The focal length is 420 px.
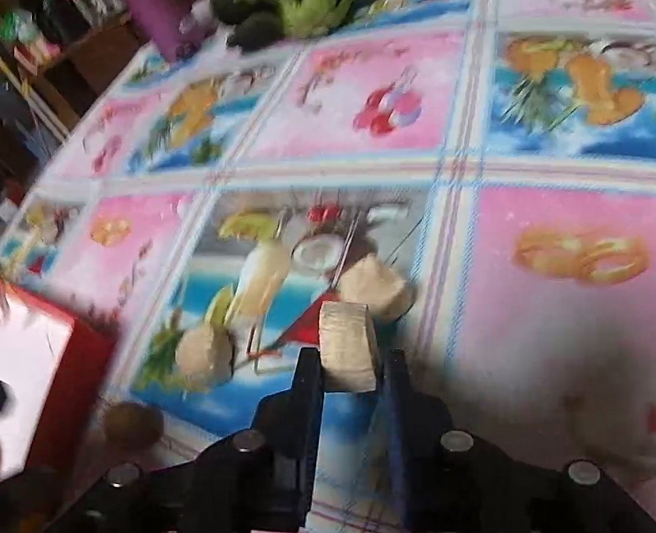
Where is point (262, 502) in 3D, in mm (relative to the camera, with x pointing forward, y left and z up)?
(71, 13, -45)

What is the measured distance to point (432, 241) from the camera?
0.541 ft

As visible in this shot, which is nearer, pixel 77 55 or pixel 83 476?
pixel 83 476

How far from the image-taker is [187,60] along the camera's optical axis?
413 millimetres

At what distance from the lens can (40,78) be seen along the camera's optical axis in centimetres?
152.8

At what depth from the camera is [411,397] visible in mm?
96

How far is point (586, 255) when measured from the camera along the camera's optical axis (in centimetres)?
13.5

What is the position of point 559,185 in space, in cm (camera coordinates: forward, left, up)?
(15.5, -9.7, 3.4)

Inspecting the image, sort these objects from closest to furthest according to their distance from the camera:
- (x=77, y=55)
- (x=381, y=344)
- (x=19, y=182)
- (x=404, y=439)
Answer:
1. (x=404, y=439)
2. (x=381, y=344)
3. (x=77, y=55)
4. (x=19, y=182)

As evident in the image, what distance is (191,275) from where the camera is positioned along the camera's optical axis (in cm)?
21.1

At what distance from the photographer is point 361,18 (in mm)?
309

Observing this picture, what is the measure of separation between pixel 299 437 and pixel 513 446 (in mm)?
72

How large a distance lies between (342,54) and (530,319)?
0.236 meters

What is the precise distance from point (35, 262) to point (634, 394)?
1.361 ft

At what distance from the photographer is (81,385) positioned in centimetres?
18.6

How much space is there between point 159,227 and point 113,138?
0.201 m

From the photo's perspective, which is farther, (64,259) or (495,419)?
(64,259)
